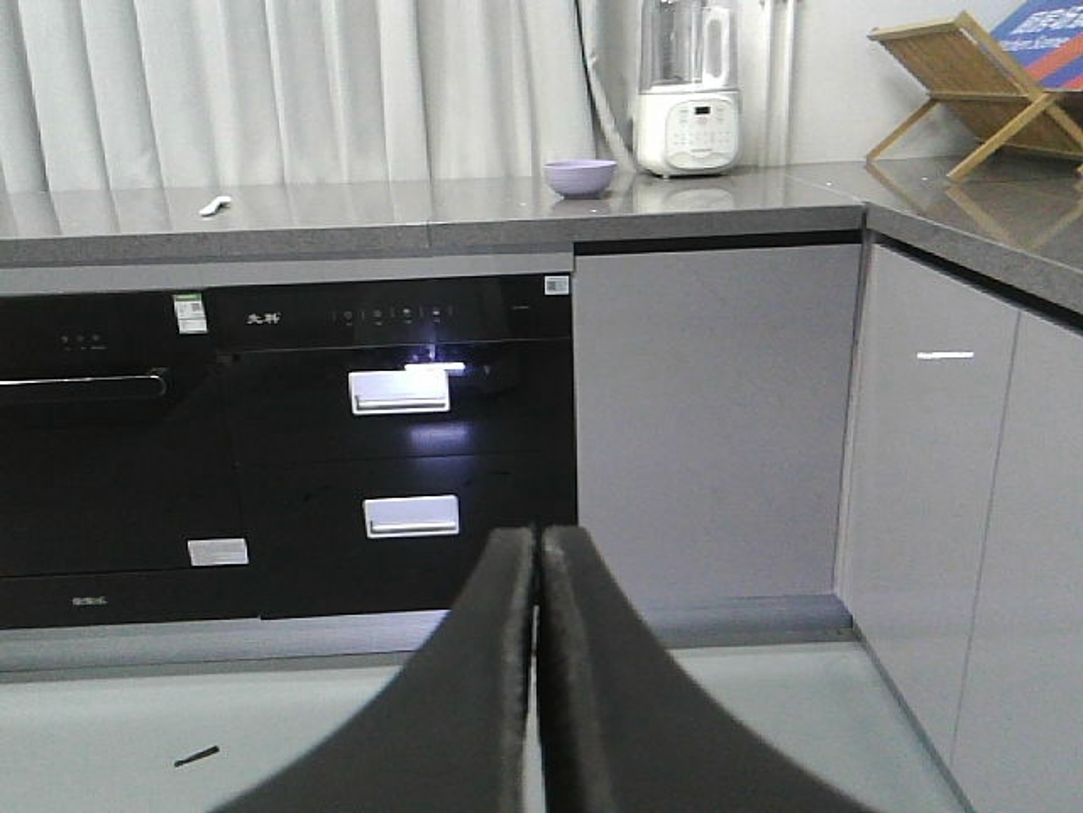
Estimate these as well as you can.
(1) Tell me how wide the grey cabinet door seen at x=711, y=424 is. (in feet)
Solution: 1.5
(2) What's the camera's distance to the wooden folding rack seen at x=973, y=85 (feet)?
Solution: 5.2
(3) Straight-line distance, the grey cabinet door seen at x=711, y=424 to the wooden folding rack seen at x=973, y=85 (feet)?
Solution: 2.7
